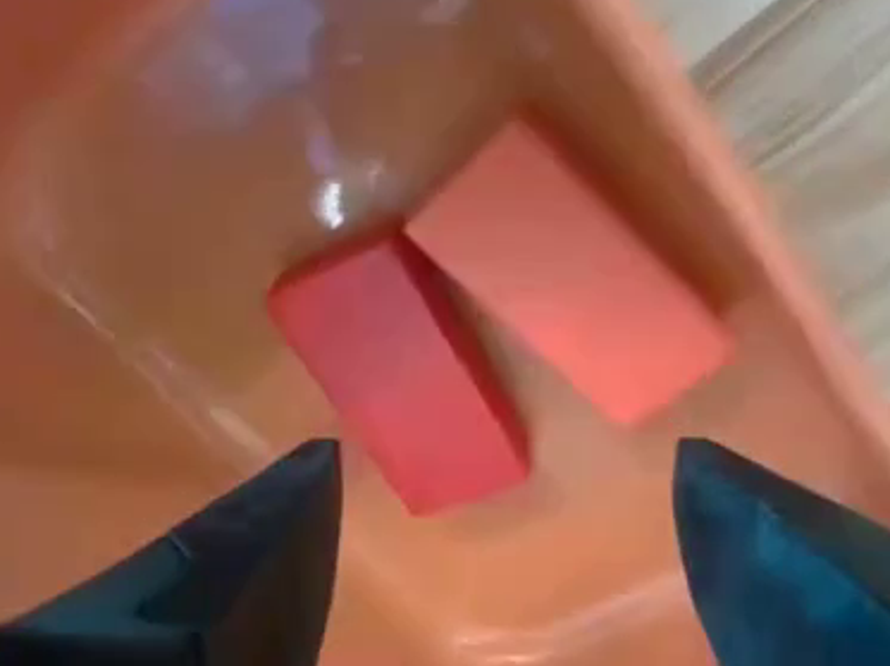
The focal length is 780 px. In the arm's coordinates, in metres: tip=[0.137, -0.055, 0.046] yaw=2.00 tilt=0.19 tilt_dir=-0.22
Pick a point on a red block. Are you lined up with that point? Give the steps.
Red block: at (399, 375)
Spot straight below the gripper: (524, 337)
Offset right in the image ≈ -0.025 m
Offset up in the image ≈ -0.012 m
Image right, in the arm's axes = (cos(yaw), sin(yaw)) = (cos(2.00), sin(2.00)) = (-0.416, 0.909)
Image up, in the arm's axes = (-sin(yaw), cos(yaw)) = (-0.909, -0.416)
Move = offset right · image right + offset up · image up = -0.025 · (-0.416, 0.909) + (-0.012) · (-0.909, -0.416) = (0.021, -0.018) m
Target = tip + move = (0.137, -0.055) + (0.021, -0.018) = (0.158, -0.073) m
Length of the move = √(0.021² + (-0.018)²) = 0.028 m
Lined up (within 0.02 m)? 0.028 ≥ 0.02, so no
